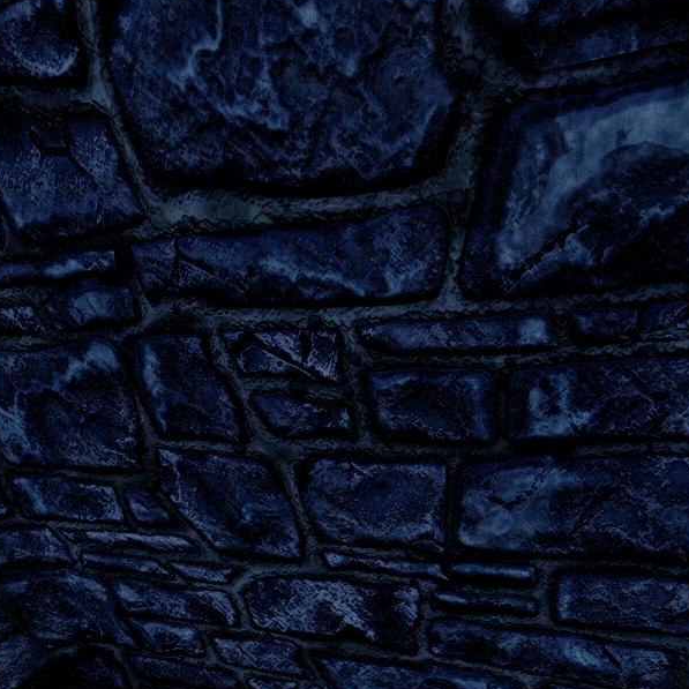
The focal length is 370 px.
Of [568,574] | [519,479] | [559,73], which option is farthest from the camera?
[568,574]

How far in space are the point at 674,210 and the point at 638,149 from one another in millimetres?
222

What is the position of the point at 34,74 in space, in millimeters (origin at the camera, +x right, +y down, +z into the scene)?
(-1177, -1023, 1465)

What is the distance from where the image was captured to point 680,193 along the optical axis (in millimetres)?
1111

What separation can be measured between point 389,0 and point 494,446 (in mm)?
1602

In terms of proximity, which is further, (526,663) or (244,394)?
(526,663)

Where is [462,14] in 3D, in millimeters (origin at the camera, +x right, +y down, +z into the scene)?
(347, -964, 1096)

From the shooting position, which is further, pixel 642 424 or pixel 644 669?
pixel 644 669

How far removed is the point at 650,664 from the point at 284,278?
2.57m

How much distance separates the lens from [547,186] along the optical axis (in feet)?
3.90

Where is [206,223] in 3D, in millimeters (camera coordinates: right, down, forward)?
(-551, -482, 1507)

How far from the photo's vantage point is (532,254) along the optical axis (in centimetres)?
126

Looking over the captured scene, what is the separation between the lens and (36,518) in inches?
99.3

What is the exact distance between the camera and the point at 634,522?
1515mm

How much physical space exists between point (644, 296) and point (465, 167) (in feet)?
2.44

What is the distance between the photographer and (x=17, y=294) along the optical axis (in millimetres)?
1867

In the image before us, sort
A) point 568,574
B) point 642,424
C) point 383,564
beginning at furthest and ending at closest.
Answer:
point 383,564
point 568,574
point 642,424

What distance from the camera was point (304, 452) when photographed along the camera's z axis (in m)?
1.80

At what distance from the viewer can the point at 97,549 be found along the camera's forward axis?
249 centimetres

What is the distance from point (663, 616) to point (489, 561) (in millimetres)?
802

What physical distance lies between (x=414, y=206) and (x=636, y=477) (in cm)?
139

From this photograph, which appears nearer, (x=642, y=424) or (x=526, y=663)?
(x=642, y=424)

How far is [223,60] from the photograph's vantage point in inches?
50.8
